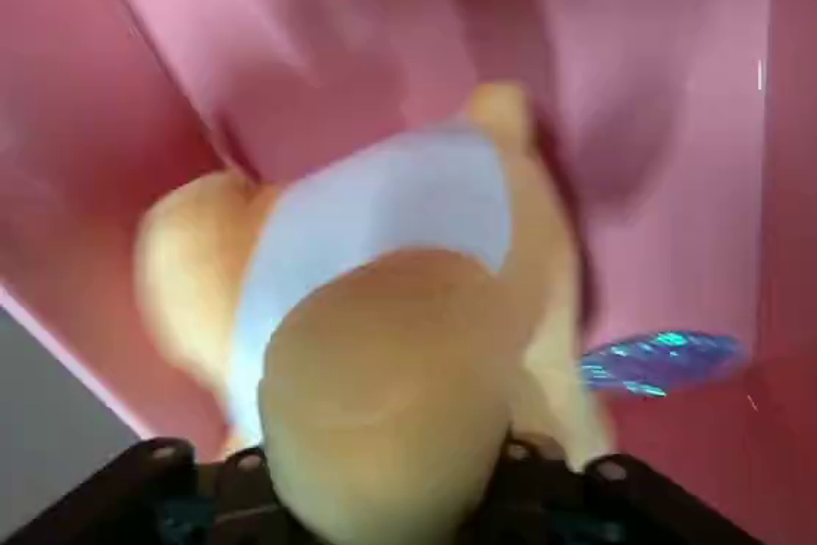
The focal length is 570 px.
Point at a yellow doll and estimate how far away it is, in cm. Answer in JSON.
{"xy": [373, 309], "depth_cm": 10.9}
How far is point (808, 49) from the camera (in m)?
0.190
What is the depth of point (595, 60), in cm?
21.5
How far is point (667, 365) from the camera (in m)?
0.313
